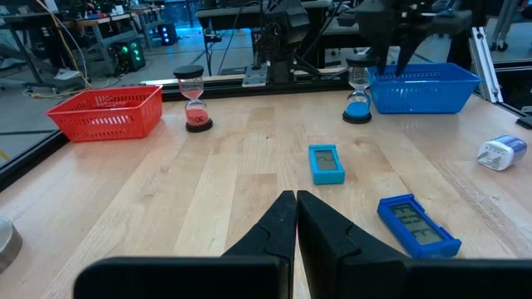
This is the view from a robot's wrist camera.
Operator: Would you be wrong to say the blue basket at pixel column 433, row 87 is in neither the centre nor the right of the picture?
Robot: Yes.
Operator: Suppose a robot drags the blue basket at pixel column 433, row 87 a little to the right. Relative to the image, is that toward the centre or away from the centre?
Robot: Away from the centre.
